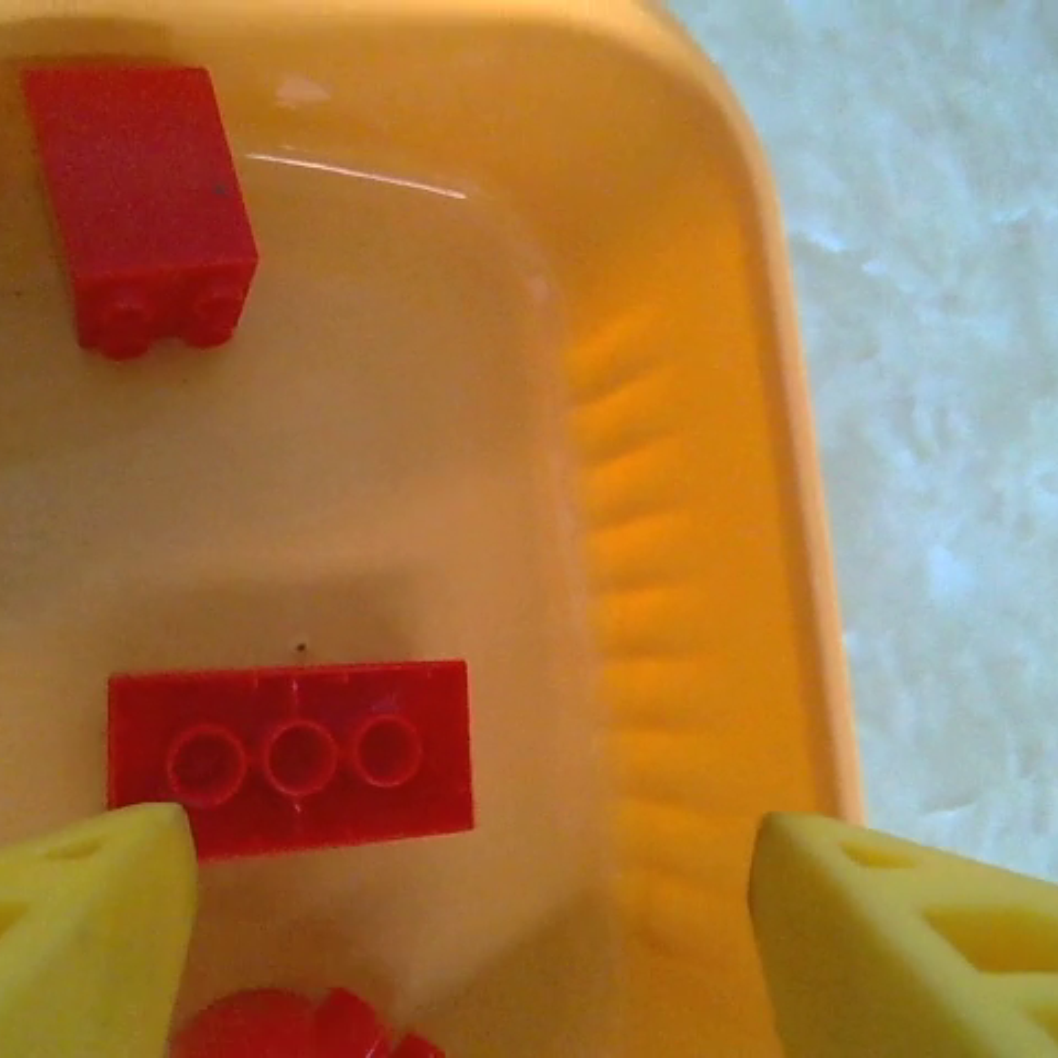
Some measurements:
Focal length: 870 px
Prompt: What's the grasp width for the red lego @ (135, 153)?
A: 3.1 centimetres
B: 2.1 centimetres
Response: A

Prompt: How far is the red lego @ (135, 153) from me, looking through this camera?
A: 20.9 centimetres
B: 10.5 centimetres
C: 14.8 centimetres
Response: C

